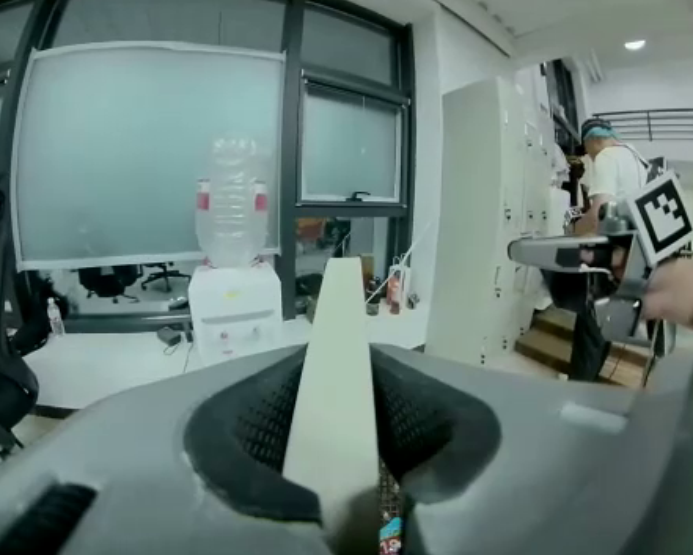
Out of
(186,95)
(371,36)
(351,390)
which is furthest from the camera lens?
(371,36)

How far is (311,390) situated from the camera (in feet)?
0.296

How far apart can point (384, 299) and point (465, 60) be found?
6.599 ft

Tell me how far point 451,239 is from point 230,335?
134.2cm

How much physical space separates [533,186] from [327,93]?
1.504 metres

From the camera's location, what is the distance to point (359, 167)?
149.2 cm

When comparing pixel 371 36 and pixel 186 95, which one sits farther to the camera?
pixel 371 36

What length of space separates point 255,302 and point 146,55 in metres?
1.444

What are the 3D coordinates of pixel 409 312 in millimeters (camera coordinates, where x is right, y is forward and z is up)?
(440, 1668, -249)

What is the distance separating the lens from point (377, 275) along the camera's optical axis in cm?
206.7

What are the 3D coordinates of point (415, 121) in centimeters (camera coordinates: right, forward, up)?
(53.2, 147.9, 113.3)

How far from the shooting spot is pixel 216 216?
2.199 feet

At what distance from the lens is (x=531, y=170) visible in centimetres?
122.5

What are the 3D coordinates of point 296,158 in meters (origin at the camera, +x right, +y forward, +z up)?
(-0.286, 1.207, 0.672)

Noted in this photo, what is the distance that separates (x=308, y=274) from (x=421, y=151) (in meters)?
1.225

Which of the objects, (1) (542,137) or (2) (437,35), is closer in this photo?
(2) (437,35)

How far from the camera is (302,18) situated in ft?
2.979

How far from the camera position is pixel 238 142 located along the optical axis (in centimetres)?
60.0

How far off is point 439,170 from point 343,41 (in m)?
1.173

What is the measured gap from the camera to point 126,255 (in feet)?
3.219

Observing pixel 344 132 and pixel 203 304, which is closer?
pixel 203 304

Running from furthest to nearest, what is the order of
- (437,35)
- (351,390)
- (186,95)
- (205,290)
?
(437,35)
(186,95)
(205,290)
(351,390)

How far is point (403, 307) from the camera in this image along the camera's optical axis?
5.432 feet
